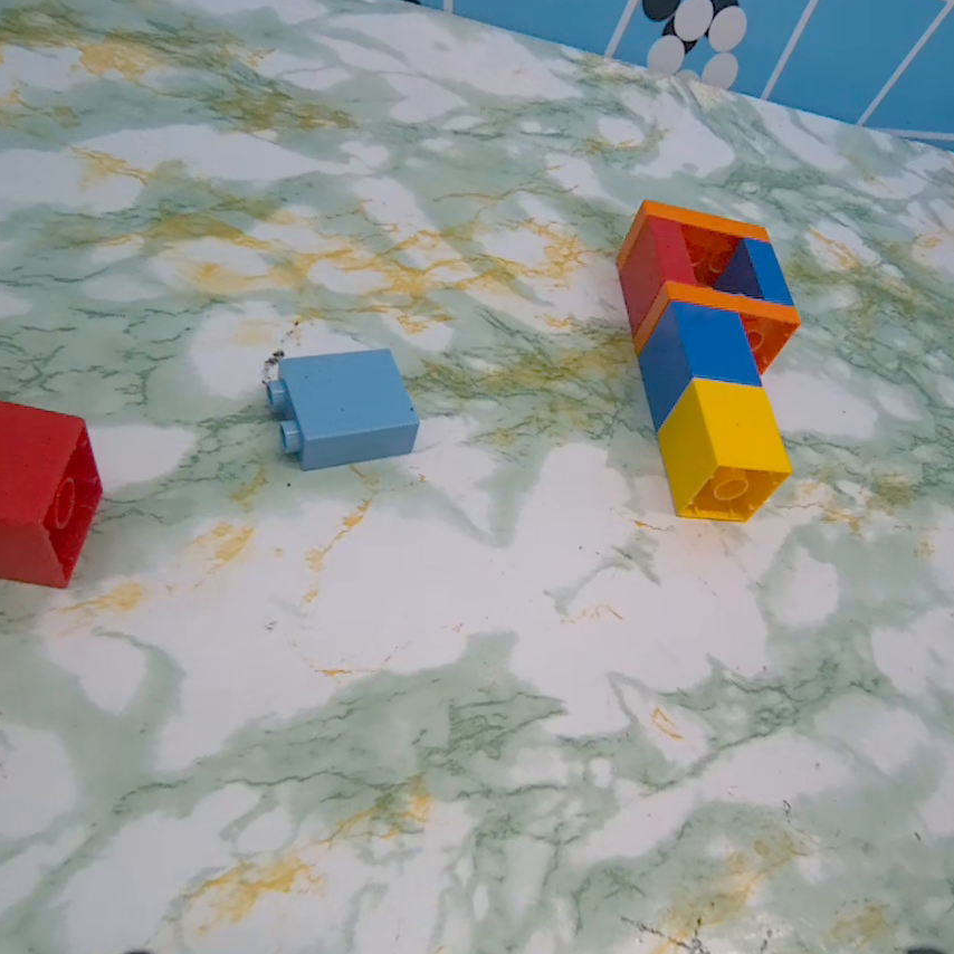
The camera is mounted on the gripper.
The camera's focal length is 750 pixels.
Would the smooth pale blue plastic brick near <341, 403> make it through a 0.78 inches-wide passage? Write 1 for yes and 0 for no.
0
depth from camera for the smooth pale blue plastic brick near <341, 403>
Round it. Tell me briefly.
Looks like 10 inches.
